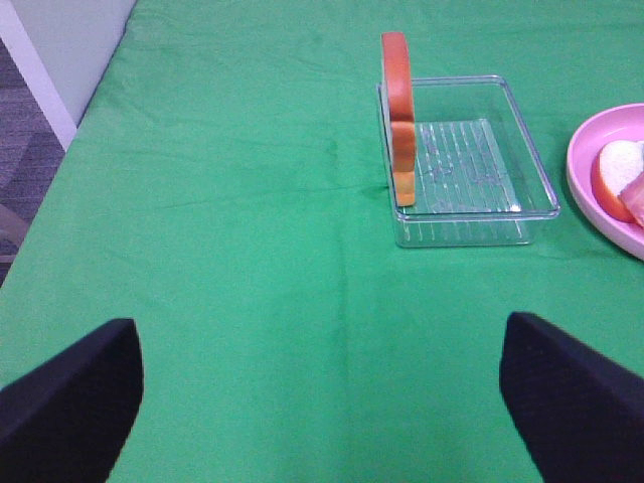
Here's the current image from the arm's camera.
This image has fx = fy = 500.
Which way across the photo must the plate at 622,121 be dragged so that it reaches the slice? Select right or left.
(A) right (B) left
(B)
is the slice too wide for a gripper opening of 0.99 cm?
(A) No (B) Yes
(B)
